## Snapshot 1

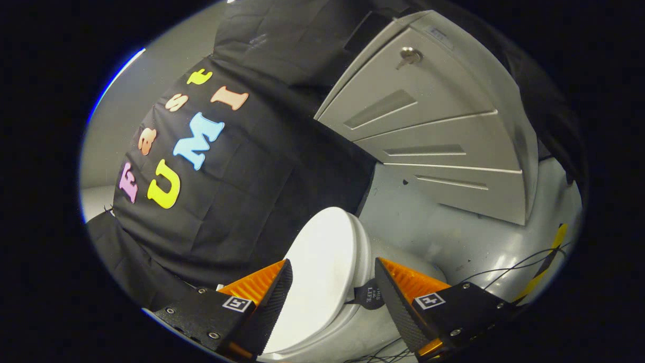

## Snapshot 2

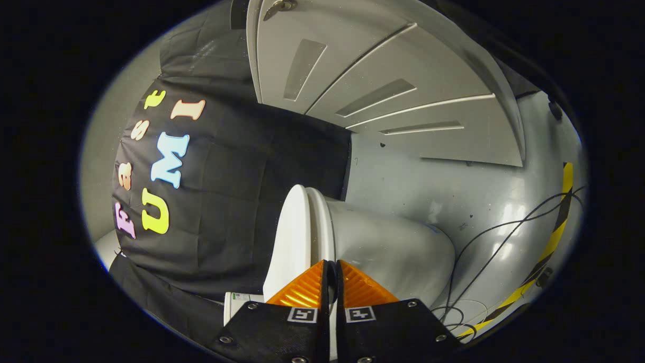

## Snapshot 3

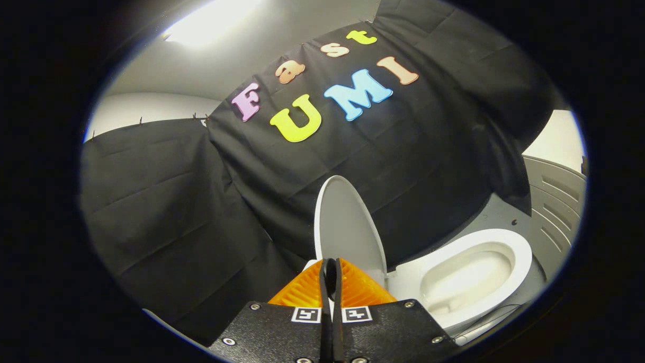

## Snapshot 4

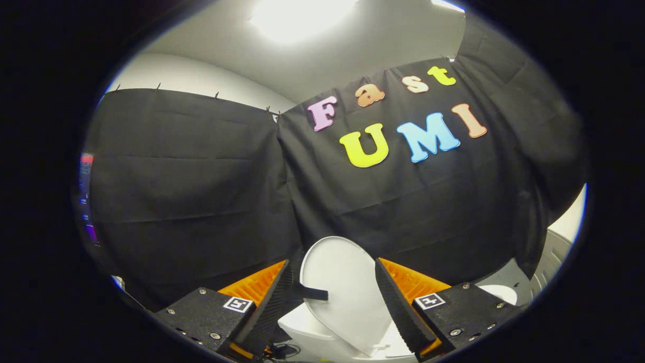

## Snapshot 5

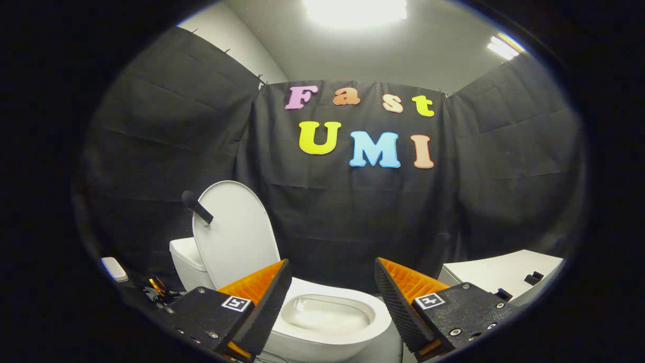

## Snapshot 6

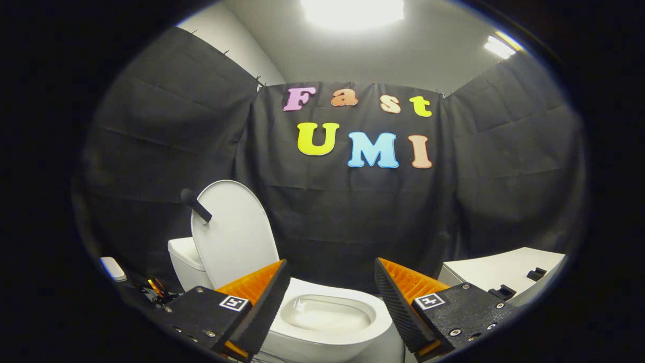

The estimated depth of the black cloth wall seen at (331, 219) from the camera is 1120 millimeters.
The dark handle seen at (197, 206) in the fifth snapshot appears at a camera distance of 334 millimeters.
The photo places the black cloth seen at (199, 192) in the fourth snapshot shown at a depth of 763 millimeters.
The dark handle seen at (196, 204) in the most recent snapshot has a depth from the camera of 334 millimeters.
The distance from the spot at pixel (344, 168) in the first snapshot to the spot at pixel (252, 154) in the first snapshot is 638 millimeters.
